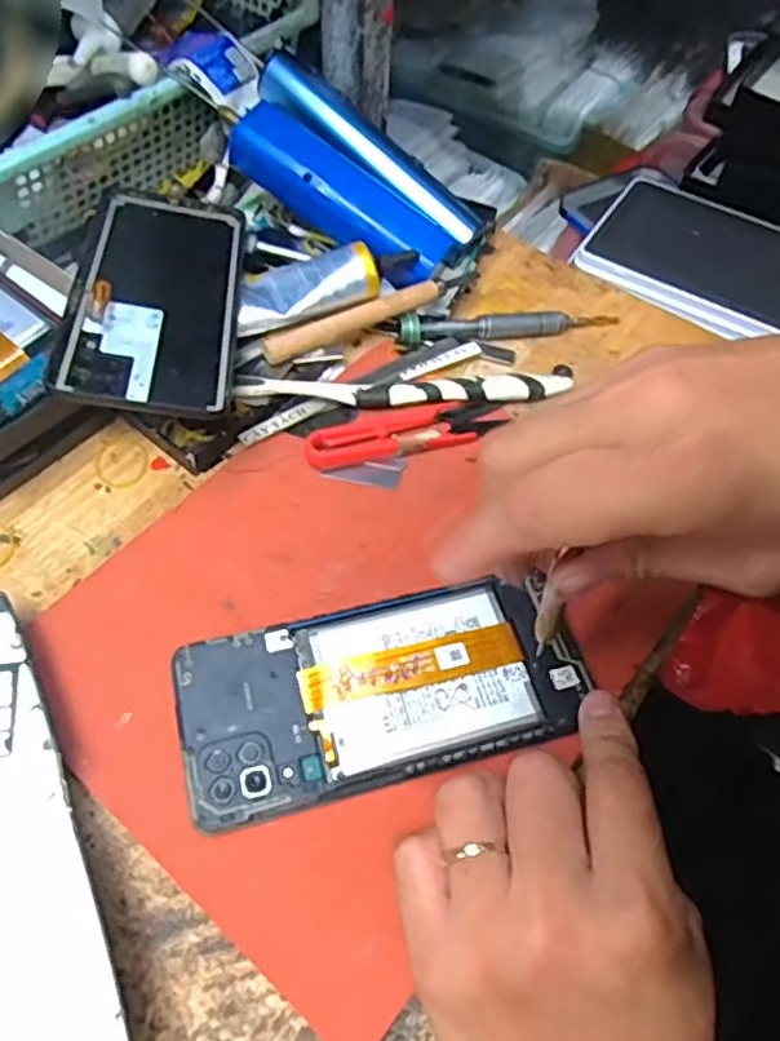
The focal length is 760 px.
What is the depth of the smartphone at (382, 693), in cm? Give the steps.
Edges: (182, 746), (578, 647)
True size across the view ≈ 16.0 cm
Size in pixels = √((578 − 182)² + (746 − 647)²) = 408 px
Distance from the camera = focal length × true size / size in pixels = 760 × 16.0 / 408 = 29.8 cm
